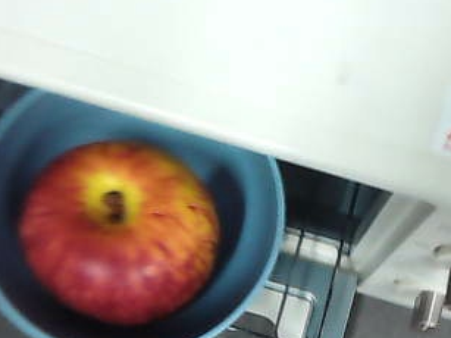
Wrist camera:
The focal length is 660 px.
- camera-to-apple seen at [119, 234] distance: 243 millimetres.
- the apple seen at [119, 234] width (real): 73 millimetres.
